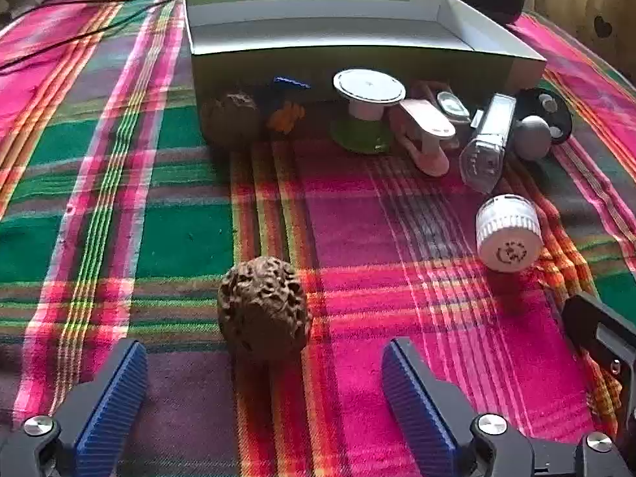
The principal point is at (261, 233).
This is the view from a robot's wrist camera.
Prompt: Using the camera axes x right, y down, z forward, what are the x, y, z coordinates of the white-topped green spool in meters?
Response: (0.046, -0.061, 0.173)

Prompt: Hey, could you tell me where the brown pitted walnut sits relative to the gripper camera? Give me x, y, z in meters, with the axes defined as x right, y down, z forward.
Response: (0.000, 0.020, 0.105)

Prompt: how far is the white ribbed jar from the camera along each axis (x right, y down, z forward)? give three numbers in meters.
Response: (0.090, -0.003, 0.127)

